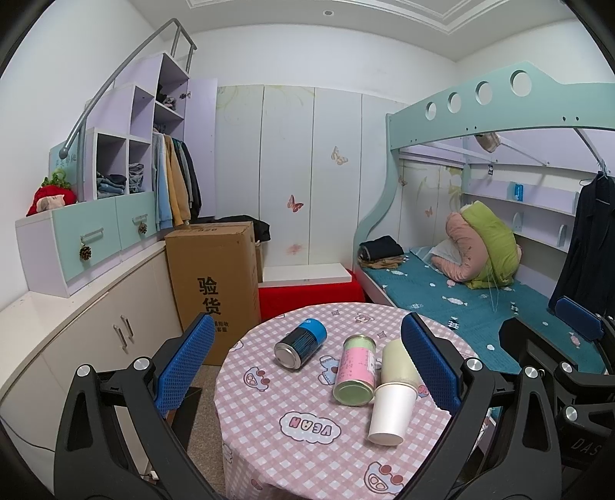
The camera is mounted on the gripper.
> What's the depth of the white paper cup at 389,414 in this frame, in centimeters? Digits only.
25.4
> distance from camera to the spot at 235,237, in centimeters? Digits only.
105.1
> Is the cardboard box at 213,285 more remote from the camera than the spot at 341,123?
no
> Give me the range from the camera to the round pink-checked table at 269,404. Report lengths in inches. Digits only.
13.1
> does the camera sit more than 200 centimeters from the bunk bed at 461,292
no
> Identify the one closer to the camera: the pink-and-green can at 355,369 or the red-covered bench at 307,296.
pink-and-green can
